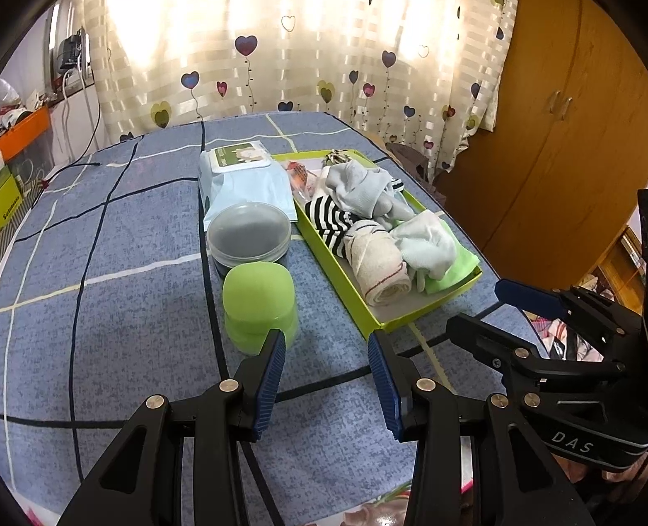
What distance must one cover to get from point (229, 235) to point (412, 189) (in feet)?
0.990

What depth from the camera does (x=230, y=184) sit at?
0.228m

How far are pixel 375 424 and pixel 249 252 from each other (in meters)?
0.161

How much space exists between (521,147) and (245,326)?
1038mm

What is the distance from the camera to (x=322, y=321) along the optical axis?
0.706ft

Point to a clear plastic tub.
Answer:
(248, 234)

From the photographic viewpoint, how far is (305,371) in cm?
18.5

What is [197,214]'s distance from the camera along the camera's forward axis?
0.285m

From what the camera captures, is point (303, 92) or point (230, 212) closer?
point (230, 212)

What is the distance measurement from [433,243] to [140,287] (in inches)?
11.44

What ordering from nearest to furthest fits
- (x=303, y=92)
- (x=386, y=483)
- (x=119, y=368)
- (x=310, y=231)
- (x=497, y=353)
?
(x=497, y=353) < (x=386, y=483) < (x=119, y=368) < (x=310, y=231) < (x=303, y=92)

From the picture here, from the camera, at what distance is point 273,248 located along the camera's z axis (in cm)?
19.0

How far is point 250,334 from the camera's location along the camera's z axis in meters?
0.156

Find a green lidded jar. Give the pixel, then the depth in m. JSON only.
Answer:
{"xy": [260, 307], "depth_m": 0.154}

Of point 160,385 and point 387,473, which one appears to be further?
point 160,385

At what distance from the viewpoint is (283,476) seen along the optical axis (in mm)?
127

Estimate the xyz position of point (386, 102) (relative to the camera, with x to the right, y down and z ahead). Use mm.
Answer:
(225, -583, 768)

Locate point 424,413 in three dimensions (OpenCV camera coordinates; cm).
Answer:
(3.2, 4.8, 6.7)

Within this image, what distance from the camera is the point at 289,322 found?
16.2 centimetres
